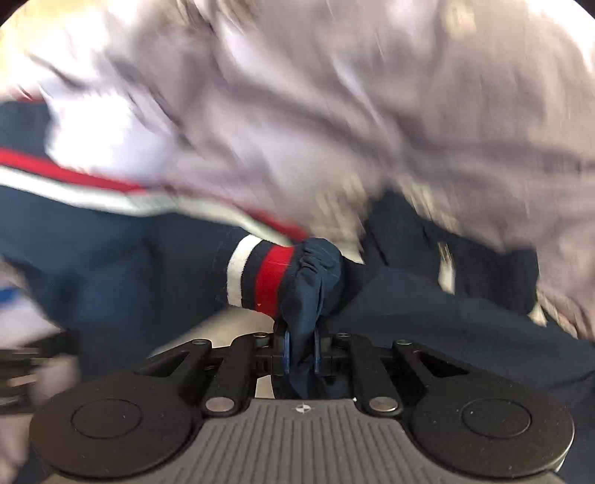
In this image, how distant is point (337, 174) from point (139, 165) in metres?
0.219

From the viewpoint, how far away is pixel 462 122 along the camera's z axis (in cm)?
20.7

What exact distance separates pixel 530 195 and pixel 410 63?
0.164 m

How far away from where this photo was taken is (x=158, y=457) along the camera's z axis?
3.7 centimetres

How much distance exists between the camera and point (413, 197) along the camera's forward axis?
295 millimetres

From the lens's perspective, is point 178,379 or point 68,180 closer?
point 178,379

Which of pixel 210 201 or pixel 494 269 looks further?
pixel 210 201

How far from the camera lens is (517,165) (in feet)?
0.647

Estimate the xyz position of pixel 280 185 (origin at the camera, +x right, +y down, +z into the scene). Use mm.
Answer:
(-24, -71, 268)

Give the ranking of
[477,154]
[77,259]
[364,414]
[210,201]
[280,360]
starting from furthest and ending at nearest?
[210,201] > [477,154] > [77,259] > [280,360] > [364,414]

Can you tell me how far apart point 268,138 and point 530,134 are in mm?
250

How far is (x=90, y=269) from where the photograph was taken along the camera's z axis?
18.5 cm

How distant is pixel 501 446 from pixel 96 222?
0.287 m

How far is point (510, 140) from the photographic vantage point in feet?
0.613

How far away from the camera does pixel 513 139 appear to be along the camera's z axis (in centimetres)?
18.4

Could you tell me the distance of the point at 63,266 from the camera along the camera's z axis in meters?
0.165

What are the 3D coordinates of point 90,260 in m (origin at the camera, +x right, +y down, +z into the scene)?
(-0.180, 0.002, 0.186)
